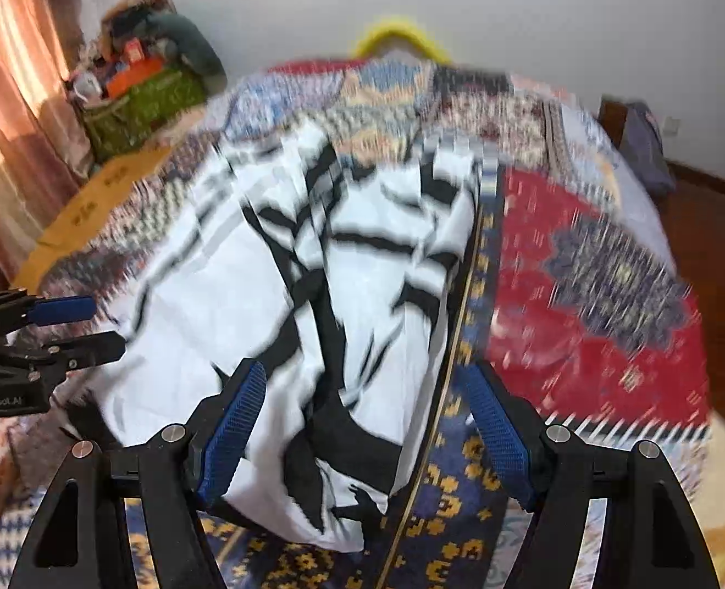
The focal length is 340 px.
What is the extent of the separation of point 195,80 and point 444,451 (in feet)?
6.061

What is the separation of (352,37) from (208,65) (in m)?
0.721

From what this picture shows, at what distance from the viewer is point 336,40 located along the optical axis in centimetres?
112.6

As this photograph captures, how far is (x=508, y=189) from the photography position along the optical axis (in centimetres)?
24.9

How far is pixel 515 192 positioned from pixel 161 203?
1.731ft

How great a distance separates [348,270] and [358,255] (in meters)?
0.013

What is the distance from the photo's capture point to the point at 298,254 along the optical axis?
19.1 cm

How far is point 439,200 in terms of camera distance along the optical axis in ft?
0.710

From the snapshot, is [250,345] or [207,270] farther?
[207,270]

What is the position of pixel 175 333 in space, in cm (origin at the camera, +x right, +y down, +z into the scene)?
(-12.2, 2.7, 19.7)

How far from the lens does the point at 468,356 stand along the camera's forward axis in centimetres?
18.3

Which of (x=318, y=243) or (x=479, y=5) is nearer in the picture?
(x=318, y=243)

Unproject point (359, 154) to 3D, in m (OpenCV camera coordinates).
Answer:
(-0.004, -0.149, 0.340)

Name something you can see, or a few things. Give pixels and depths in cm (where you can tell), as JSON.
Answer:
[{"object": "yellow hoop", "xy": [400, 35]}, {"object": "bedspread", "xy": [593, 303], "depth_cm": 17.6}, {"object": "garment", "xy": [284, 268], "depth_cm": 19.2}]

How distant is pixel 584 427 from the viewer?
14.4 cm

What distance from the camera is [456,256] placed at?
191 mm

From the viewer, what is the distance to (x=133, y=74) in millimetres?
988

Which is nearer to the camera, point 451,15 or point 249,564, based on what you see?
point 249,564
